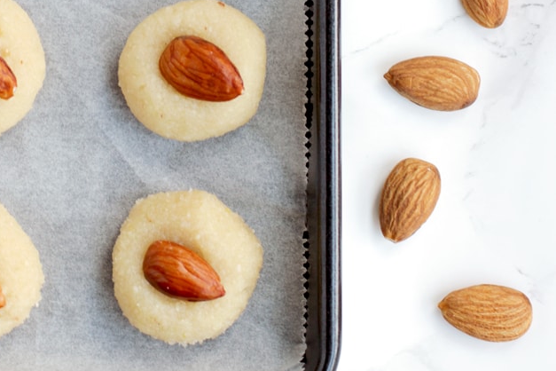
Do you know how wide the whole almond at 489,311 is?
1.4 cm
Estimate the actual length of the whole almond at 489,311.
2.4 cm
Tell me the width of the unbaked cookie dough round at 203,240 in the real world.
3.8 cm
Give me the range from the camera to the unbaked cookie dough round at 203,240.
32.5 cm
